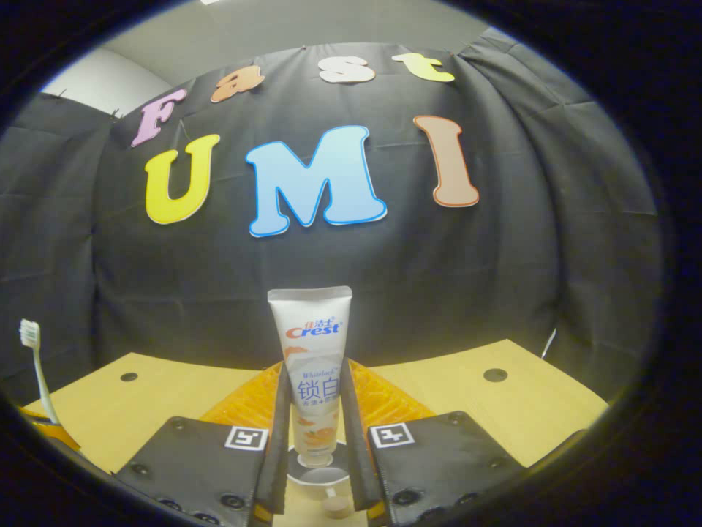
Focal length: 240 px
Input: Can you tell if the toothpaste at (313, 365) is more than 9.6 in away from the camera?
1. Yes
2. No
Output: 2. No
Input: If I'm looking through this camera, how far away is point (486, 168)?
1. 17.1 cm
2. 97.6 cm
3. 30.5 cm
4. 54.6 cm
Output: 4. 54.6 cm
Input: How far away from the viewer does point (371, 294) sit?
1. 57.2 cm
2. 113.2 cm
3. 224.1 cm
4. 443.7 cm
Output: 1. 57.2 cm
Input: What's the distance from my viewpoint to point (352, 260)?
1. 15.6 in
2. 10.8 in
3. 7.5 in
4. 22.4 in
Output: 4. 22.4 in
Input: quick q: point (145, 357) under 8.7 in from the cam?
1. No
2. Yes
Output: 1. No
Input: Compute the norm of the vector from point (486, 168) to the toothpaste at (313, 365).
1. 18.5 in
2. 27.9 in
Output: 2. 27.9 in
